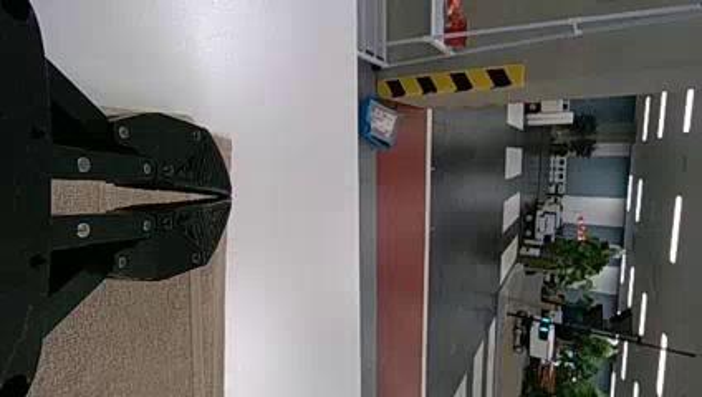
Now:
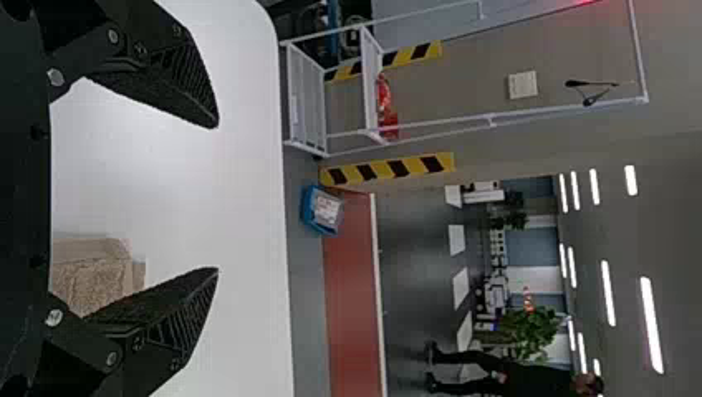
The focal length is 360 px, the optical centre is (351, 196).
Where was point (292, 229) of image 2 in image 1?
hidden
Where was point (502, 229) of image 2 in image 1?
[565, 155]
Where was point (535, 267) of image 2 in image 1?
[596, 197]
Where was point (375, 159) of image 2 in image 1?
[436, 71]
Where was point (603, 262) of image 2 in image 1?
[677, 197]
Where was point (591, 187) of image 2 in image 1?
[684, 112]
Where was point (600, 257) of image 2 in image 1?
[675, 191]
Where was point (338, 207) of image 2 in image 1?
[394, 121]
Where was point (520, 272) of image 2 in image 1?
[578, 201]
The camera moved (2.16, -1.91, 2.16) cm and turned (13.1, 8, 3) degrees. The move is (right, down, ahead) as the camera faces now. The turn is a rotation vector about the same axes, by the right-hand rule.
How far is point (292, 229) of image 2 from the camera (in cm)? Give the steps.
Match in image 1: hidden, so can't triangulate
Depth by eye ~ 187.1 cm
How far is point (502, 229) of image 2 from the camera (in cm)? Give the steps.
Match in image 1: (565, 155)
Lens distortion: small
Without the rotation = (565, 155) rotated by (-13.1, -8, -3) degrees = (501, 229)
Disparity in x = 501 - 502 = -1 px, too small to triangulate
Depth by eye ~ 1342.6 cm
